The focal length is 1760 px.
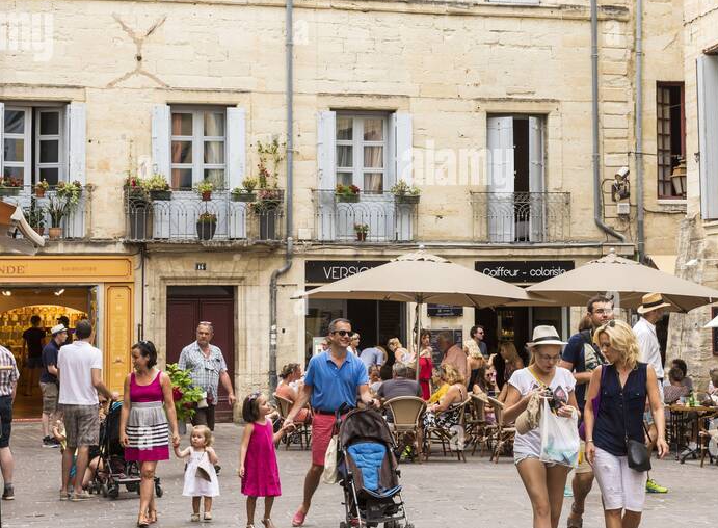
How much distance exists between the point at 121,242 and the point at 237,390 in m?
3.21

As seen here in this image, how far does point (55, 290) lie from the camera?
29.6 metres

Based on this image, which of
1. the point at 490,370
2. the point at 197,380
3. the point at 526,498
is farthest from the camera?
the point at 490,370

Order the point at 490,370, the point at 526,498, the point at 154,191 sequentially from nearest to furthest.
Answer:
1. the point at 526,498
2. the point at 490,370
3. the point at 154,191

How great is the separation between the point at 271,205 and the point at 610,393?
65.3 ft

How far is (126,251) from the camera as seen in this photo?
29504 mm

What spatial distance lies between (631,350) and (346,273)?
2011cm

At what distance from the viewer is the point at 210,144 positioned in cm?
3027

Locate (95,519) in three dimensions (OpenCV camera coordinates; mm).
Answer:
(-2137, 2068, 14477)

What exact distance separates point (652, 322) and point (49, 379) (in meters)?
8.38

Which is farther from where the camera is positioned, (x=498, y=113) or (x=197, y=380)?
(x=498, y=113)

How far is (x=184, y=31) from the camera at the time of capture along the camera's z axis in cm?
3004

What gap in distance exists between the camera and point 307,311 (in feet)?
99.7

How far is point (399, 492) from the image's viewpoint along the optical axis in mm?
12614

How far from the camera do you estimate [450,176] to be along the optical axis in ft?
102

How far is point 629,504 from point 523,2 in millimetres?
22088

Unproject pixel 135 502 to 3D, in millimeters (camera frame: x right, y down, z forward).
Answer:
(-1997, 2136, 15966)

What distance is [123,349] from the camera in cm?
2961

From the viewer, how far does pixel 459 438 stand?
21310mm

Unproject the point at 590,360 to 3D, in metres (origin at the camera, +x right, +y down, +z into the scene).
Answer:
(1.96, 0.82, 14.84)

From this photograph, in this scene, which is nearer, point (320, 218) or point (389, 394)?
point (389, 394)

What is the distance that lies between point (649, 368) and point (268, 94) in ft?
66.9

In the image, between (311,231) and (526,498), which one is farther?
(311,231)
